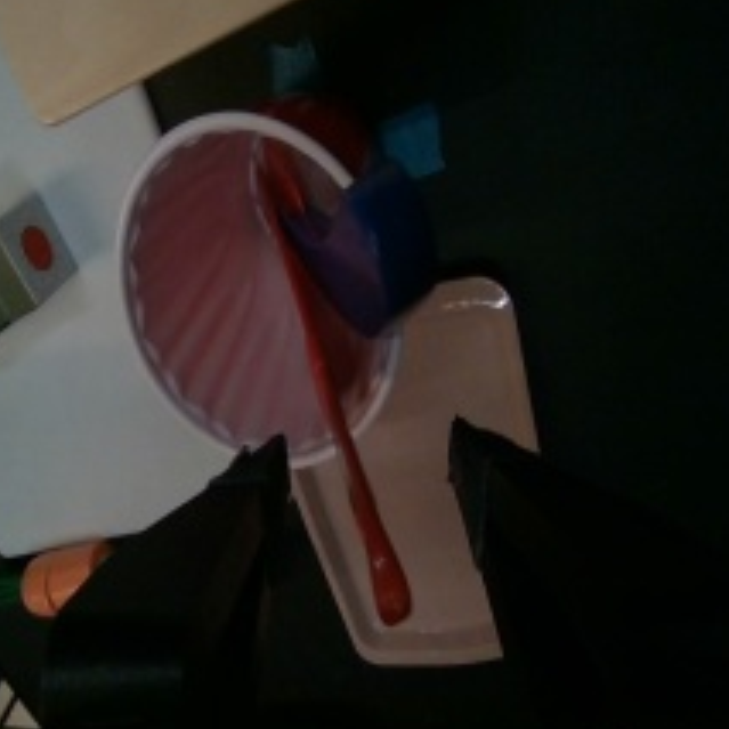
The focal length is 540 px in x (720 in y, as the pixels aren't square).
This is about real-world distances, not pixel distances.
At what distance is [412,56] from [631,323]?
0.457ft

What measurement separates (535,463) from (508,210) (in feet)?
0.50

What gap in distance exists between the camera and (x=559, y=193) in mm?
241

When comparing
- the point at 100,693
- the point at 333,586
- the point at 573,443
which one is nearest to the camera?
the point at 100,693

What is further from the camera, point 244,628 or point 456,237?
point 456,237

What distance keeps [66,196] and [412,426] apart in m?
0.21

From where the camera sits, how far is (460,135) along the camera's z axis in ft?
0.78

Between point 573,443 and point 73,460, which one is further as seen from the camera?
point 73,460

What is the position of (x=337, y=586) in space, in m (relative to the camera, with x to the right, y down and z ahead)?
(-0.018, 0.110, 0.349)

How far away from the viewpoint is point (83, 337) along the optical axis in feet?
1.05

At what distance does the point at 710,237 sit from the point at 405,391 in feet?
0.49

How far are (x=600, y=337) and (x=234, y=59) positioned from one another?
19.8cm

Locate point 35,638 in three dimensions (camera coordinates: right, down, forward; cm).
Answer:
(-30.4, 18.9, 47.0)

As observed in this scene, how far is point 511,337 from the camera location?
26.5 cm

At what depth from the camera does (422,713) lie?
1.333ft

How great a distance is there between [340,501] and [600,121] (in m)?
0.21

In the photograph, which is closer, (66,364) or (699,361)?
(699,361)

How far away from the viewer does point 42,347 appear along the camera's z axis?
326 millimetres

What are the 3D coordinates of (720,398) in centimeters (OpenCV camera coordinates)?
(17.6, 1.3, 27.0)

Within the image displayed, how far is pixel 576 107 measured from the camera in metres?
0.23

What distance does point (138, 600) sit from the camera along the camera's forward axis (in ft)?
0.25

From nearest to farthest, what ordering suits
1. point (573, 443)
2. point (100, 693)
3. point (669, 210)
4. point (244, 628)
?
point (100, 693)
point (244, 628)
point (669, 210)
point (573, 443)

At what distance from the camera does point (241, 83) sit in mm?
244
